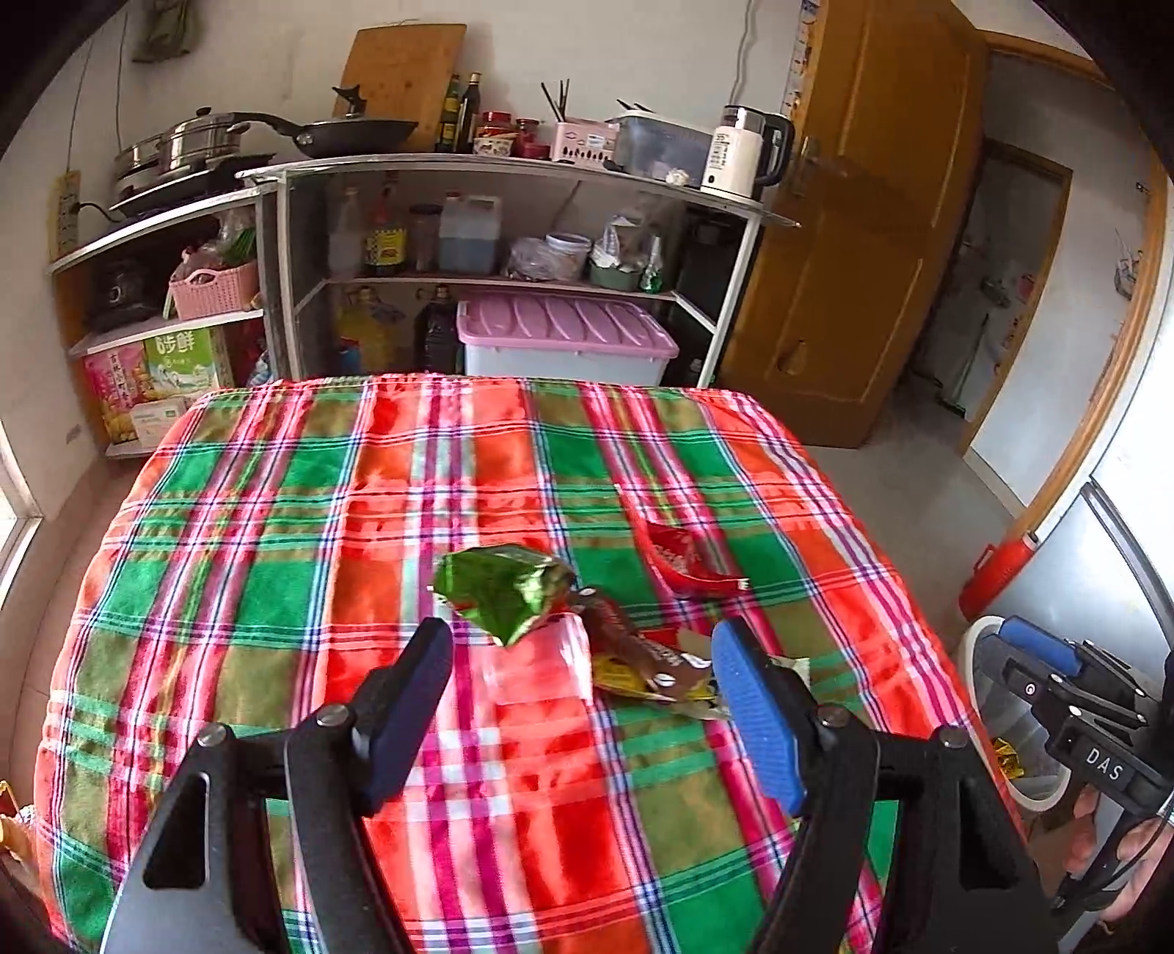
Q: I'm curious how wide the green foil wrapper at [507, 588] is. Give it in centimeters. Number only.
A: 4.6
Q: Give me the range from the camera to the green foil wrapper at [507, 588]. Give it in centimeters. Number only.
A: 17.9
